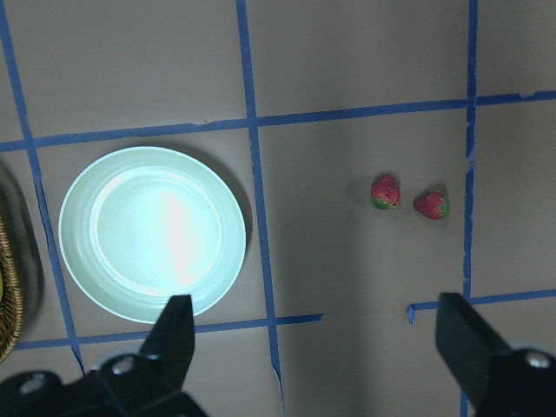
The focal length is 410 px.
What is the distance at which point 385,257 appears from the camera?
0.474 metres

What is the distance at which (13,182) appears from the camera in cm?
43.6

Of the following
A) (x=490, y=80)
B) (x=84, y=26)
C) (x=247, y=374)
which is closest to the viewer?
(x=84, y=26)

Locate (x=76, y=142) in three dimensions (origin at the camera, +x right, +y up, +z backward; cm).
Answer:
(-21.9, 6.9, -42.8)

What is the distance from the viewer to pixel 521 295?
0.493m

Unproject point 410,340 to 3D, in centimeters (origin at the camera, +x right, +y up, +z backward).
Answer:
(15.5, -16.4, -50.1)

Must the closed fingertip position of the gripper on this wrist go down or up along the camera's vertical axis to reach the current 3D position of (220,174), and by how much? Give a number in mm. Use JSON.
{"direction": "up", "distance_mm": 74}

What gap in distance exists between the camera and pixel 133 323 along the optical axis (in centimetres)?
48.0

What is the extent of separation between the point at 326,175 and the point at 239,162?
96mm

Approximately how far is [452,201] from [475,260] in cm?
8.0

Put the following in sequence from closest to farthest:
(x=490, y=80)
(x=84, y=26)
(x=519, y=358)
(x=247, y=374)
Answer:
(x=519, y=358) → (x=84, y=26) → (x=490, y=80) → (x=247, y=374)

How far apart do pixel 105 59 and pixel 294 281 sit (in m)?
0.313

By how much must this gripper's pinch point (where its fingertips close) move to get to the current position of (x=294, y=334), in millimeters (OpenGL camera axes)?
(0, -115, -333)

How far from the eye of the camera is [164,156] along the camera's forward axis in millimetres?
422

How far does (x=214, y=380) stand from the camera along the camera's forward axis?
0.503 metres

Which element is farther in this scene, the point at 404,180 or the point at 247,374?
the point at 247,374

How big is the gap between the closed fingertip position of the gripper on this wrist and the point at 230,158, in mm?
302

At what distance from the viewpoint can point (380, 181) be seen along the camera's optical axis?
0.448 metres

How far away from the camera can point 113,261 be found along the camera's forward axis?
45.5 cm

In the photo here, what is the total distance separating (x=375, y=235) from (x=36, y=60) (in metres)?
0.403

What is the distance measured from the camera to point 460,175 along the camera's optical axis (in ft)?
1.493

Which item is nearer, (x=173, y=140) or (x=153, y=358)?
(x=153, y=358)

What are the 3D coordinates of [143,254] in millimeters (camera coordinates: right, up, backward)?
(-158, -54, -456)

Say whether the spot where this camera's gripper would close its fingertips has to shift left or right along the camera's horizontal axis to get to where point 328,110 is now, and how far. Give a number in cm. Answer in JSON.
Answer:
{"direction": "right", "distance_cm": 3.5}

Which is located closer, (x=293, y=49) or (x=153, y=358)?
(x=153, y=358)

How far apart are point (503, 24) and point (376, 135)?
17.1 centimetres

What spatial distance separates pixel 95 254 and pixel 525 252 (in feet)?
1.624
